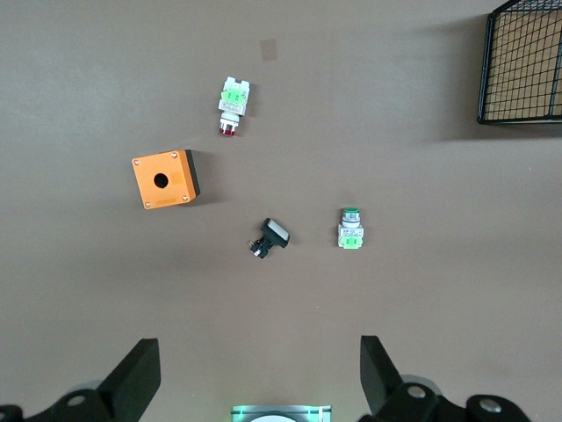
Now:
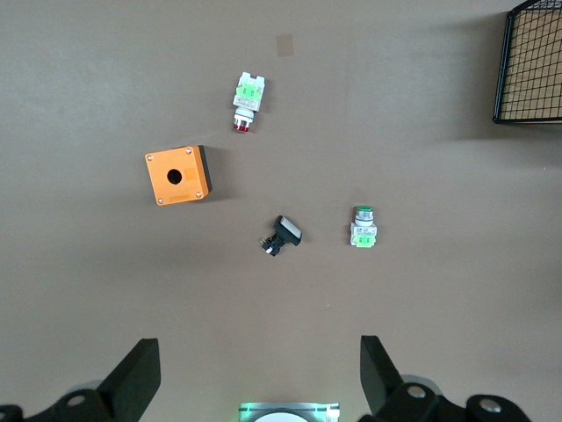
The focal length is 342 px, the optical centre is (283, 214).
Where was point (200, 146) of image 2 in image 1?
[187, 150]
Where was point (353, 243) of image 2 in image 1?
[340, 244]
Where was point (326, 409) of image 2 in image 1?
[318, 411]
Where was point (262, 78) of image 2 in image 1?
[246, 83]
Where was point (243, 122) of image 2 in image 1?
[229, 126]
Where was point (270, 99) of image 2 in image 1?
[256, 103]
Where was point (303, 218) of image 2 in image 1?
[290, 220]
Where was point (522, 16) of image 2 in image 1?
[501, 18]
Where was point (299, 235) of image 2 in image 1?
[287, 237]
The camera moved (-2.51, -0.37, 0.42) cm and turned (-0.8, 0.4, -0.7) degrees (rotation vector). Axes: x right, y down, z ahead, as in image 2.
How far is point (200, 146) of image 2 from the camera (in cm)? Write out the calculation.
In image 1: (187, 150)
Lens distortion: small
With the camera's turn undone = (187, 150) rotated by (0.8, -0.4, 0.7) degrees = (185, 144)
Disparity in x = 185 - 200 = -15 px
Pixels from centre = 185 - 283 = -98 px
Depth = (focal length · move right - pixels from centre · move ahead) / disparity = (342 · (-2.51) - (-98) · 0.42) / (-15) = (-858.42 - (-41.16)) / (-15) = -817.26 / (-15) = 54.5 cm
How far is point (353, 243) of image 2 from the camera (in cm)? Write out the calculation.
In image 1: (340, 244)
Lens distortion: small
With the camera's turn undone = (340, 244) rotated by (0.8, -0.4, 0.7) degrees = (337, 240)
Disparity in x = 337 - 353 = -16 px
Pixels from centre = 337 - 283 = 54 px
Depth = (focal length · move right - pixels from centre · move ahead) / disparity = (342 · (-2.51) - 54 · 0.42) / (-16) = (-858.42 - 22.68) / (-16) = -881.1 / (-16) = 55.1 cm
